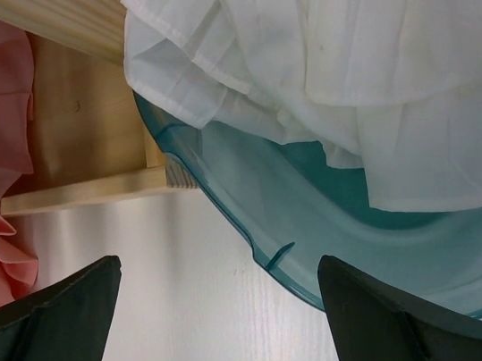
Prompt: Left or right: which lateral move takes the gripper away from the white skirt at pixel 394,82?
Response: left

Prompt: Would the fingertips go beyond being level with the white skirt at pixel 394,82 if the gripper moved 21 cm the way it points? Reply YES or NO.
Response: YES

